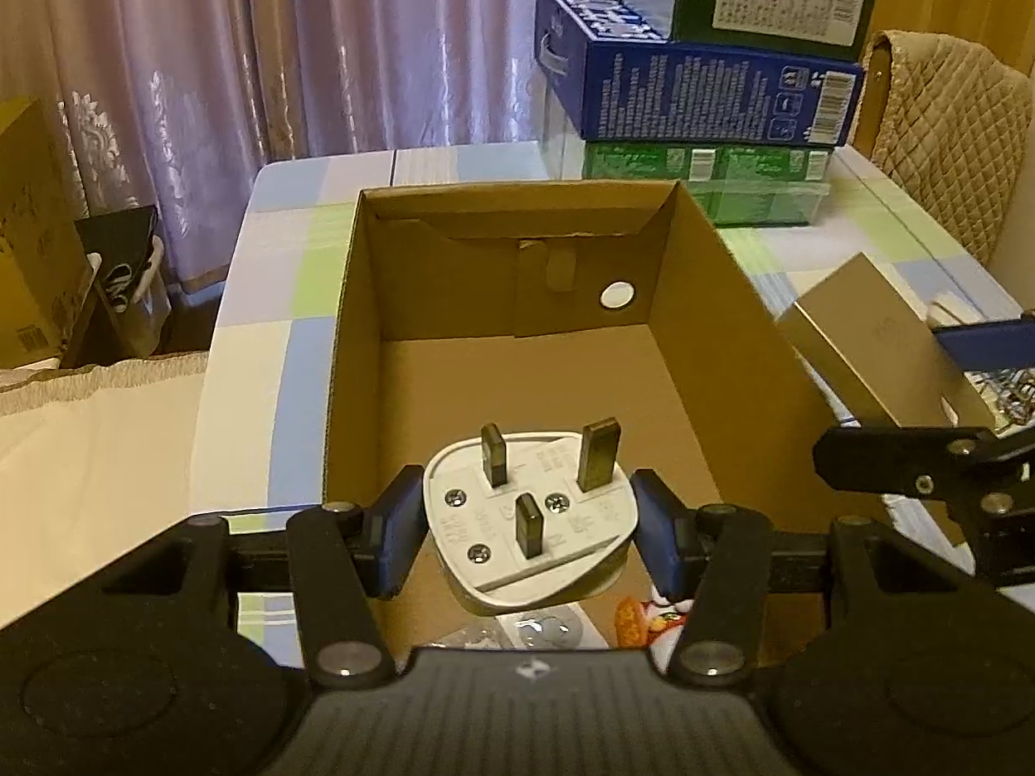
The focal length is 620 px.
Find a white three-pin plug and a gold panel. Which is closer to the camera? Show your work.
White three-pin plug: at (535, 523), depth ≈ 12.4 cm
Gold panel: at (870, 342), depth ≈ 17.8 cm
Depths: 12.4 < 17.8
Closer: white three-pin plug
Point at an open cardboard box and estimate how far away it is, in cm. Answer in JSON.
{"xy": [721, 317], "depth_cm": 35.5}
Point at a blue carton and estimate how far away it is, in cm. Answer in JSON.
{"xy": [696, 85], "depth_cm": 48.5}
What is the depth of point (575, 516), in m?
0.14
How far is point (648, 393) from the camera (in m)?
0.43
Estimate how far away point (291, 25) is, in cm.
120.1
